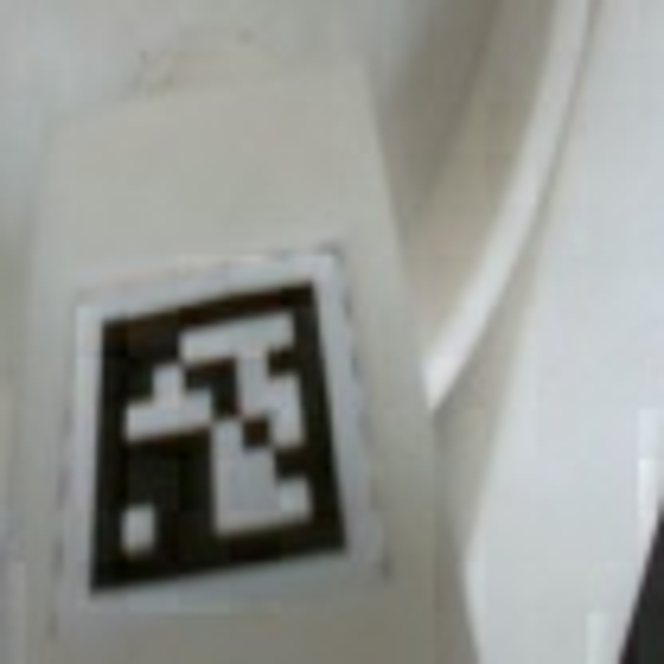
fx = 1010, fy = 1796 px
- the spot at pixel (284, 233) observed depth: 9.3 centimetres.
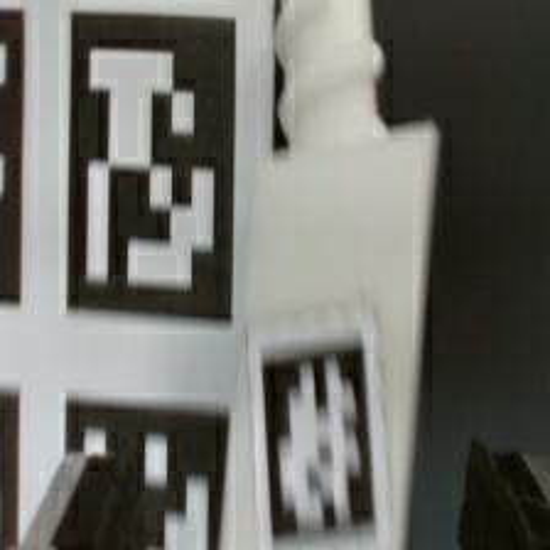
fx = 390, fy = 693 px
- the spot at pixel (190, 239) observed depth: 11.1 centimetres.
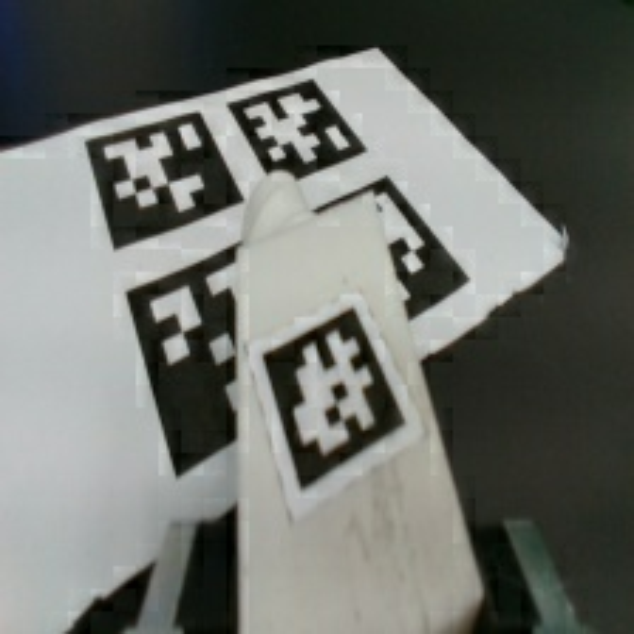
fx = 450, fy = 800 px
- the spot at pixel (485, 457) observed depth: 12.5 centimetres.
